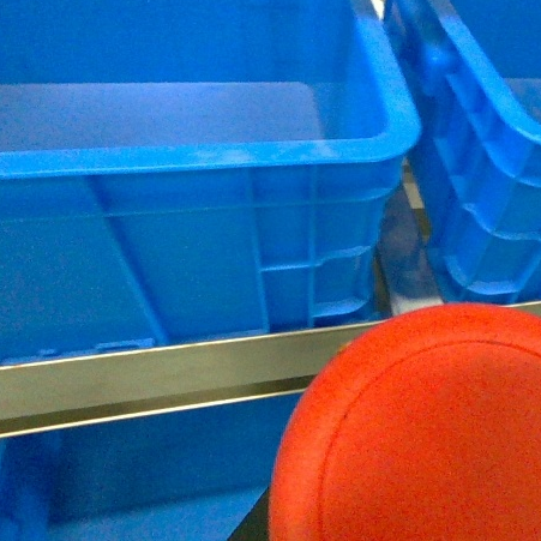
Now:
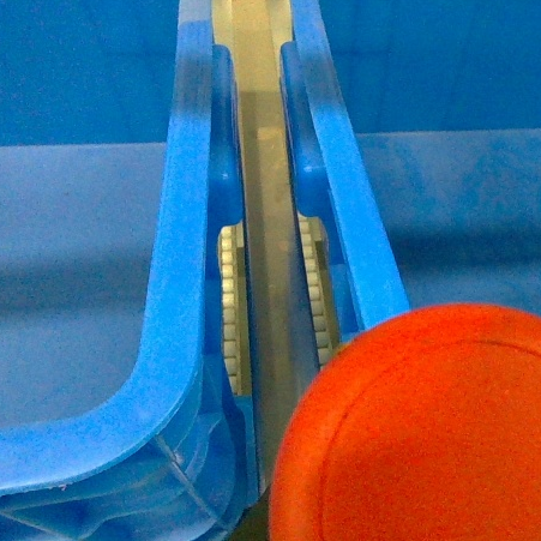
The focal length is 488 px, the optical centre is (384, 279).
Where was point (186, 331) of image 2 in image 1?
[411, 108]
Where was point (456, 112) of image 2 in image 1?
[497, 61]
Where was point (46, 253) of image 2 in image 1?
hidden
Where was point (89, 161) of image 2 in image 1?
[218, 93]
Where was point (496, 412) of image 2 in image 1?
on the gripper
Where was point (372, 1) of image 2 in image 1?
out of view
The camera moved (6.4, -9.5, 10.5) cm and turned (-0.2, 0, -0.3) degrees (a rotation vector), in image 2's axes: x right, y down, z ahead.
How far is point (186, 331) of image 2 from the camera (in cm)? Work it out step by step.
In image 1: (411, 108)
Lens distortion: small
Corrected for the turn = (411, 108) rotated by (0.2, 0, 0.3) degrees = (412, 106)
Shift in x = 412 - 186 = 226 px
Pixels from centre = 412 - 384 = 28 px
Depth = (focal length × move right - pixels from centre × move ahead) / shift = (488 × 6.4 - 28 × 10.5) / 226 = (3123.2 - 294) / 226 = 2829.2 / 226 = 12.5 cm
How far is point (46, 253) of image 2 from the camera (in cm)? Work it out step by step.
In image 1: hidden, so can't triangulate
Depth ≈ 32.2 cm
